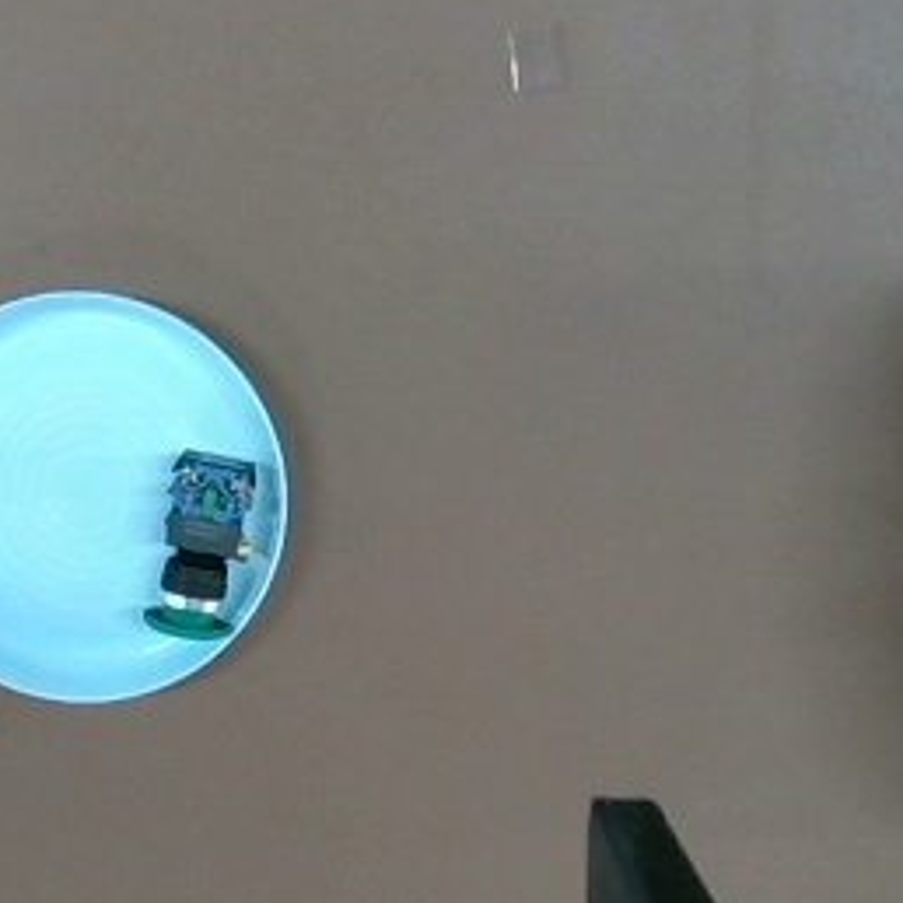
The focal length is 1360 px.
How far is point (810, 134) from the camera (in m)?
0.582
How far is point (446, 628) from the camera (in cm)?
60.7
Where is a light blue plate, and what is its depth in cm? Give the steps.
Position in the image: (29, 477)
Edges: (80, 292), (80, 701)
Size in the image = 701 - 292 = 409 px
Real size: about 18.3 cm
Distance from the camera = focal length * real size / size in the image = 1360 * 18.3 / 409 = 60.9 cm
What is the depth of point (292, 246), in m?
0.599
